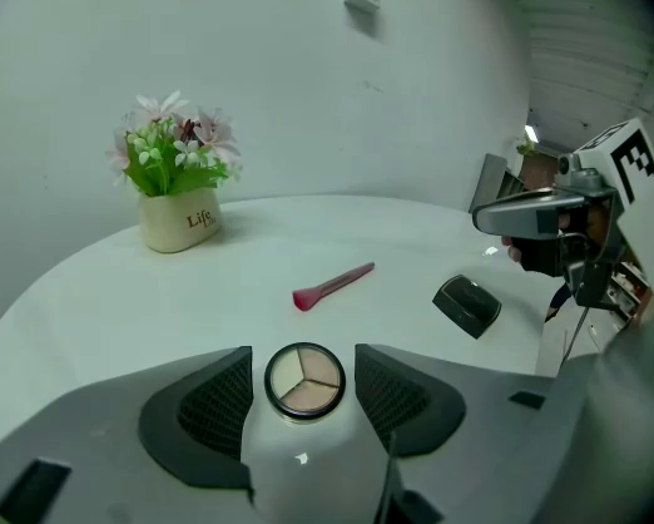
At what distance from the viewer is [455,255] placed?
0.986 ft

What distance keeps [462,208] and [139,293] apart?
52.19 inches

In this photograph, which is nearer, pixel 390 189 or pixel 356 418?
pixel 356 418

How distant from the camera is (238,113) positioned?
0.996ft

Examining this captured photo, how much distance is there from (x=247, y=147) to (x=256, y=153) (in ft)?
0.080

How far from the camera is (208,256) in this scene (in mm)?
213

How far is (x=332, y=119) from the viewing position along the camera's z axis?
405 mm

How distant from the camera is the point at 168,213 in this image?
0.597 ft

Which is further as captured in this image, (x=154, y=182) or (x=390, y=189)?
(x=390, y=189)

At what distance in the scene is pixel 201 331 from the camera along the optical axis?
129 millimetres

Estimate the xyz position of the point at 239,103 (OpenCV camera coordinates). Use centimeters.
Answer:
(-17.2, -33.1, 29.3)

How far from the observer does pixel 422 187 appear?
701 mm

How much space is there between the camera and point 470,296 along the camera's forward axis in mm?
180

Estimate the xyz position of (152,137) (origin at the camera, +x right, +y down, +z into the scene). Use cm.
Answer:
(-15.6, -11.5, 10.9)

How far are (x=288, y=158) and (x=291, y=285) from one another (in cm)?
35.4

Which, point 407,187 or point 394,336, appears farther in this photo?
point 407,187

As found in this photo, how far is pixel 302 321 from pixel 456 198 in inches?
42.30
